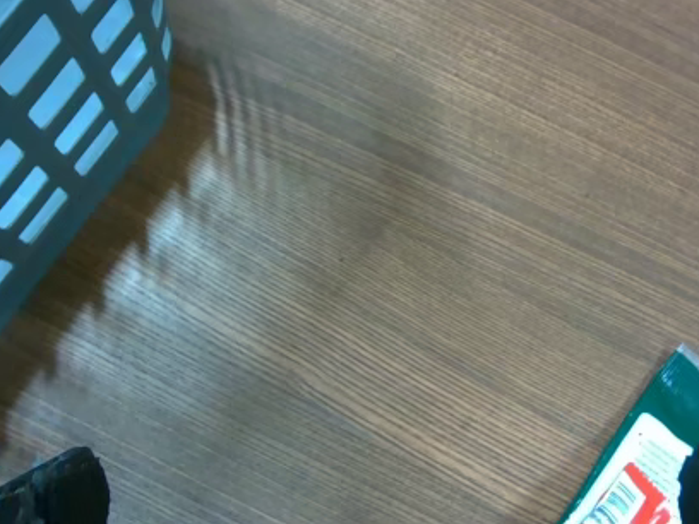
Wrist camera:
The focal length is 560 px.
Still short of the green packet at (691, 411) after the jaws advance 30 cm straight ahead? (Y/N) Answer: N.
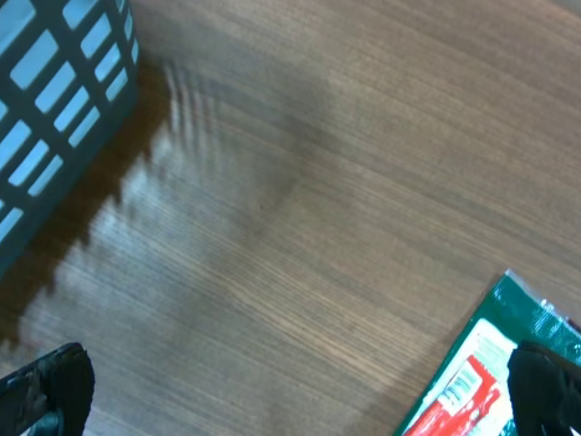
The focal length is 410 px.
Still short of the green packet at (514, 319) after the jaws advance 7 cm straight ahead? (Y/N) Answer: Y.
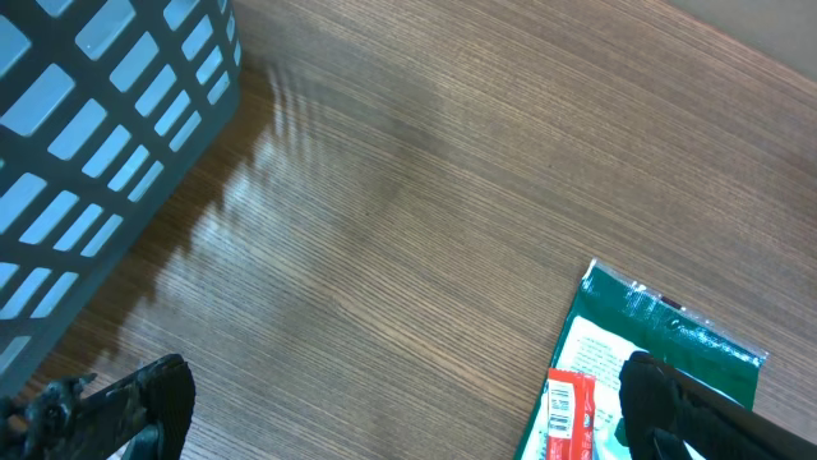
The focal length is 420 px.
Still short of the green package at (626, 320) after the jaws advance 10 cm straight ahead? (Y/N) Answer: Y.
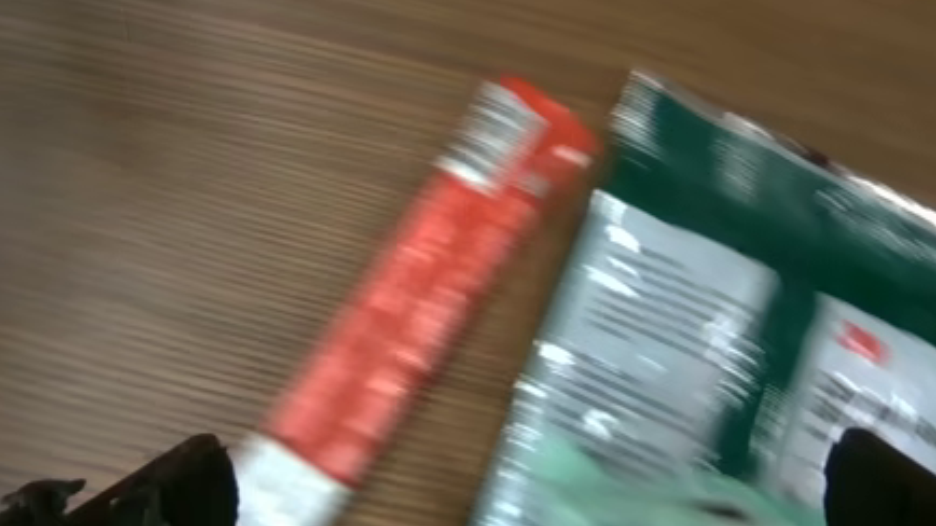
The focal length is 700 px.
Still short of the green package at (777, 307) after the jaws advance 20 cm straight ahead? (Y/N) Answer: N.
